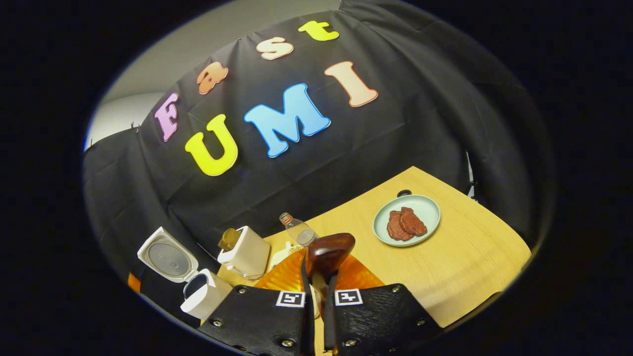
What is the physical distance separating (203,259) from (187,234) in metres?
0.221

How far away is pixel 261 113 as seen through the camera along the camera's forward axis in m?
0.652

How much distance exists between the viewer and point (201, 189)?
728mm

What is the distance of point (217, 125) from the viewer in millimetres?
665

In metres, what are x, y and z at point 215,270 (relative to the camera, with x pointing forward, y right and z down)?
(0.774, -0.717, 0.715)

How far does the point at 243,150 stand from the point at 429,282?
0.880 meters

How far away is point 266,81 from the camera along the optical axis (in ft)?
2.014

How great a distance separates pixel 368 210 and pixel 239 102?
824 millimetres

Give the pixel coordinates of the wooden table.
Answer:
[470, 267]

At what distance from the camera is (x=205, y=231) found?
2.520 ft

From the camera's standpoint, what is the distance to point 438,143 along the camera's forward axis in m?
0.615

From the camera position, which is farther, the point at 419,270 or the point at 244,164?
the point at 244,164

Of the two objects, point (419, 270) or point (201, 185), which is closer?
point (419, 270)

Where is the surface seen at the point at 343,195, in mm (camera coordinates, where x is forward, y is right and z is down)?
(746, 123, 77)

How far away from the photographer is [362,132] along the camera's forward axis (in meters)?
0.661

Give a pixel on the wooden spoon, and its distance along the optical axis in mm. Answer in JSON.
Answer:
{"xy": [329, 250], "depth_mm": 82}

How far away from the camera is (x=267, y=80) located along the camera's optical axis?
61.3 centimetres

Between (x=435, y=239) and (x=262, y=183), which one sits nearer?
(x=435, y=239)

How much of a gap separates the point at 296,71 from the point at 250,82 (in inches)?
9.50
